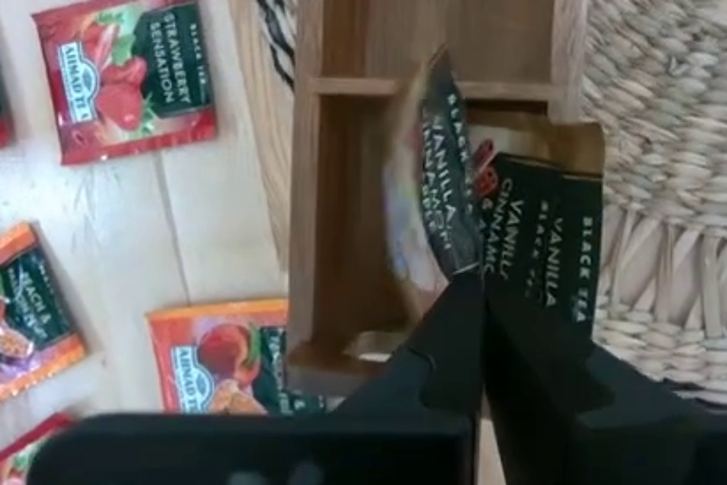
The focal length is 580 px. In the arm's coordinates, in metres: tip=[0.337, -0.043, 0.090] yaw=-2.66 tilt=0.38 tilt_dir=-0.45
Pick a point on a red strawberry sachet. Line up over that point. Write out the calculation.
Red strawberry sachet: at (122, 39)
Spot straight below the gripper: (495, 269)
Offset right in the image ≈ -0.159 m
Offset up in the image ≈ 0.074 m
Image right, in the arm's axes = (cos(yaw), sin(yaw)) = (cos(-2.66), sin(-2.66)) = (-0.886, -0.463)
Image up, in the arm's axes = (-sin(yaw), cos(yaw)) = (0.463, -0.886)
Move = offset right × image right + offset up × image up = -0.159 × (-0.886, -0.463) + 0.074 × (0.463, -0.886) = (0.175, 0.008) m
Target = tip + move = (0.337, -0.043) + (0.175, 0.008) = (0.512, -0.035) m
Distance to move = √(0.175² + 0.008²) = 0.175 m
Already lined up (within 0.02 m)? 0.175 ≥ 0.02, so no
